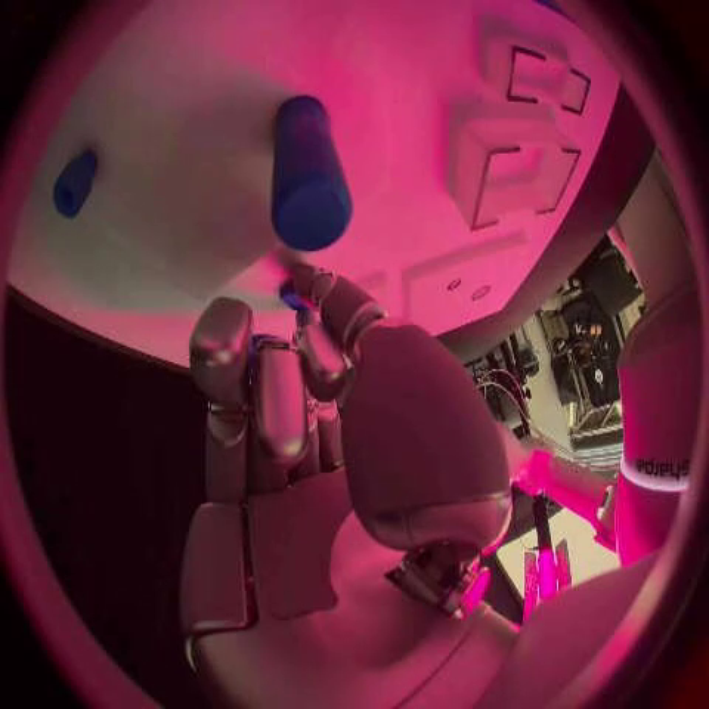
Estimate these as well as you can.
the point at (409, 294) z-depth = 6.2 in
Euclidean distance the point at (409, 294) to the point at (173, 324) = 7.3 in
Distance (the larger blue cylinder seen at (307, 176), the point at (191, 263)) = 3.6 in
the larger blue cylinder seen at (307, 176) camera distance = 1.1 in
the point at (372, 251) depth = 4.5 in
depth at the point at (191, 263) = 3.2 in
which nearer the point at (173, 324) vs the point at (384, 192) = the point at (384, 192)
the point at (204, 278) → the point at (384, 192) length = 4.0 in
